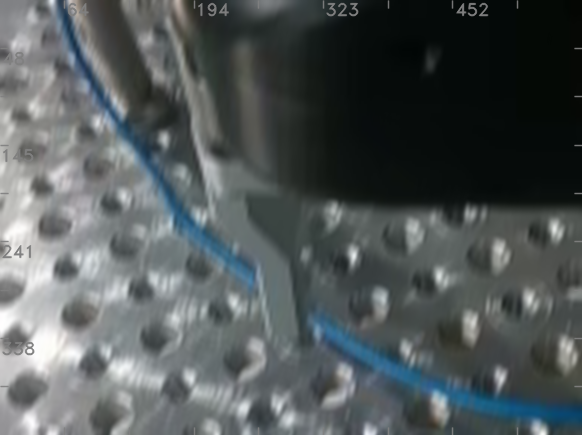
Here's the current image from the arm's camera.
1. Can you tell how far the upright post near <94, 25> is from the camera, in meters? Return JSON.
{"value_m": 0.215}
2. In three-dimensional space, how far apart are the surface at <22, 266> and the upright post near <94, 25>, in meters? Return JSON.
{"value_m": 0.057}
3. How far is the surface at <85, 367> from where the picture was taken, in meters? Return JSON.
{"value_m": 0.195}
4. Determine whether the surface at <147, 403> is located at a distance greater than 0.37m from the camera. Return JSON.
{"value": false}
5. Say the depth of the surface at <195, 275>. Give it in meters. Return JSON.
{"value_m": 0.207}
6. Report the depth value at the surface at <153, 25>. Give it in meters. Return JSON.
{"value_m": 0.267}
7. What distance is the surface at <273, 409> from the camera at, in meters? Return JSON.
{"value_m": 0.180}
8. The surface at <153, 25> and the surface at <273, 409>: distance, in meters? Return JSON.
{"value_m": 0.131}
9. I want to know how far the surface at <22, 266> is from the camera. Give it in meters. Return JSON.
{"value_m": 0.217}
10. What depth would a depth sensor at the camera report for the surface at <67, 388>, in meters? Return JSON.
{"value_m": 0.193}
